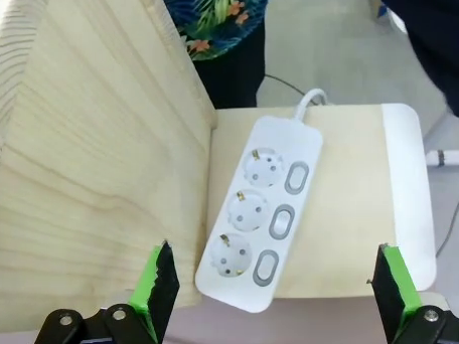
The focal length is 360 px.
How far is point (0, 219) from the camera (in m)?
0.09
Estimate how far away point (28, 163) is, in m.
0.11
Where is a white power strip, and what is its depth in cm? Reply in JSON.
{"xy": [245, 255], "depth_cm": 30.2}
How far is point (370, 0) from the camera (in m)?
1.55
